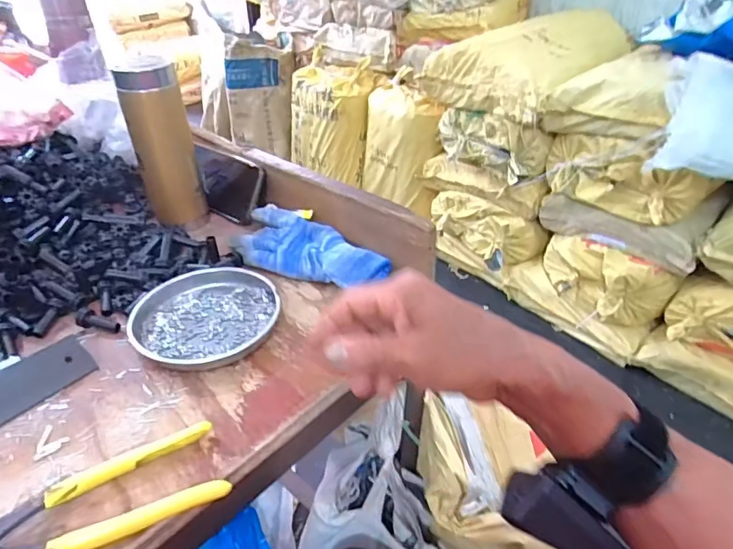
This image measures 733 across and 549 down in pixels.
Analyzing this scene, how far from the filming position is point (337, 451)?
72.2 cm

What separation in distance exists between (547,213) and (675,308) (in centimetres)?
44.3

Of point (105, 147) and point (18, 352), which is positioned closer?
point (18, 352)

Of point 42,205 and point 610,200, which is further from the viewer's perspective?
point 610,200

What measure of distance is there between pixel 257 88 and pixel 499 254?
1.323 meters

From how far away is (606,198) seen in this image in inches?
52.20

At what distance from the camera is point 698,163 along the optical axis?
1.026 m

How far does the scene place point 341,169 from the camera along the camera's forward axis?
2094 mm

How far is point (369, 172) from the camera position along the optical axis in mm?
2040

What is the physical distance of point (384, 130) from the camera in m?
1.855

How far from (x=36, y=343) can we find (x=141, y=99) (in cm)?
26.8

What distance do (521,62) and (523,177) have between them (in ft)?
1.063

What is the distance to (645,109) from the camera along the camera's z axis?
1137mm

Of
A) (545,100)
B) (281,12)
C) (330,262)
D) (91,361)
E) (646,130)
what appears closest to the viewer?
(91,361)

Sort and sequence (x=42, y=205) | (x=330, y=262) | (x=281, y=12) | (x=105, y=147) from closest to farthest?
(x=330, y=262) < (x=42, y=205) < (x=105, y=147) < (x=281, y=12)

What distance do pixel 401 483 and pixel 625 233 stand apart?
111.1 cm

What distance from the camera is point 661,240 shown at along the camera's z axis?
126.8 cm

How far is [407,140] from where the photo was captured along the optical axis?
5.903 feet

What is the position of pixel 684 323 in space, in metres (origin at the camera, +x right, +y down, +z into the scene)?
(0.846, 0.130, 1.273)

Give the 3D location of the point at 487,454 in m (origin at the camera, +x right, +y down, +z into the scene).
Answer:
(0.150, 0.224, 0.598)

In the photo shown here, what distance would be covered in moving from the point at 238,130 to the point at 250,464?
219.5cm

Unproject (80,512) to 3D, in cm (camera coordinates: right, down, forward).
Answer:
(-18.4, 15.3, 31.3)

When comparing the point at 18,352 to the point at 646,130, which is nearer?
the point at 18,352
